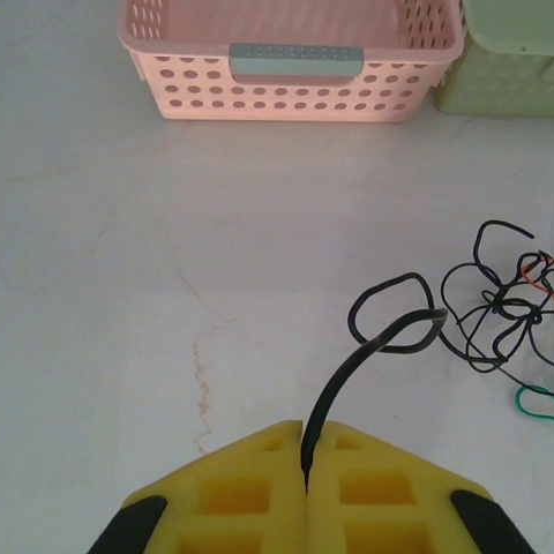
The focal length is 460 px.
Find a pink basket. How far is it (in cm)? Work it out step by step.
Position in the image: (187, 72)
Edge pixels: (133, 61), (453, 61)
Apparent size = 453 - 133 = 320 px
Actual size ≈ 19.5 cm
Depth = focal length · actual size / apparent size = 460 · 19.5 / 320 = 28.0 cm
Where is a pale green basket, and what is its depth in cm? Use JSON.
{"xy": [548, 58], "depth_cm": 28.8}
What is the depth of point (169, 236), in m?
0.313
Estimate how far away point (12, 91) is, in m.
0.337
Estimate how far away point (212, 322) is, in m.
0.298
